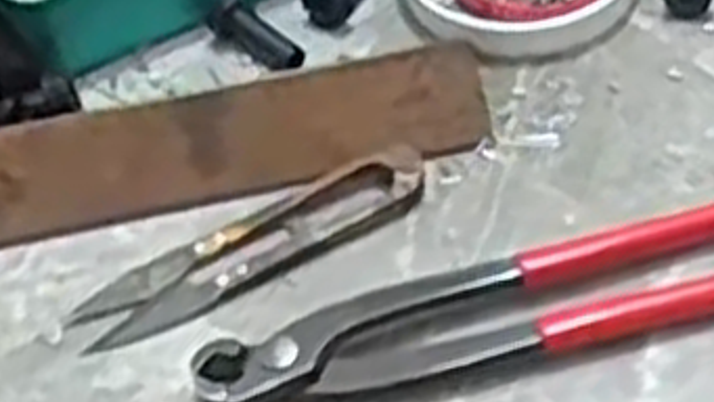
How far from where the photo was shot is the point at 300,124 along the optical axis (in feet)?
1.69

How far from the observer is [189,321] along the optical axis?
1.576ft

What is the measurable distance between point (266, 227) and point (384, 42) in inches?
3.92

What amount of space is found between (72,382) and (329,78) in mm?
130

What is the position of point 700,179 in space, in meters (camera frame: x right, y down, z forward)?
(0.114, -0.008, 0.497)

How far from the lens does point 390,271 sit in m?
0.48

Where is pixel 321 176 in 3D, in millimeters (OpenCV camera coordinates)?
(-12, -8, 513)

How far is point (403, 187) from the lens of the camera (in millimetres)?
499

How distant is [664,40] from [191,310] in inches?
7.62

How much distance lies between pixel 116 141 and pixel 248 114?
43mm

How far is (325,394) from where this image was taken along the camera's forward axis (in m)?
0.45

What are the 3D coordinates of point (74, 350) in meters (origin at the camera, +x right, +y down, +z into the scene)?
(-0.086, 0.046, 0.478)

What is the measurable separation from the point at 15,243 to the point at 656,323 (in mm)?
211

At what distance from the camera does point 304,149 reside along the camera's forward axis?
0.52 meters

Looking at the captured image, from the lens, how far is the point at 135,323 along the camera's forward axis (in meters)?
0.48

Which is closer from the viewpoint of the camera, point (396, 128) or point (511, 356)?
point (511, 356)

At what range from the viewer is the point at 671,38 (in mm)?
539

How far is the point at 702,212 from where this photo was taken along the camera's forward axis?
470 millimetres

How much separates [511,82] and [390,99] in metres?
0.05
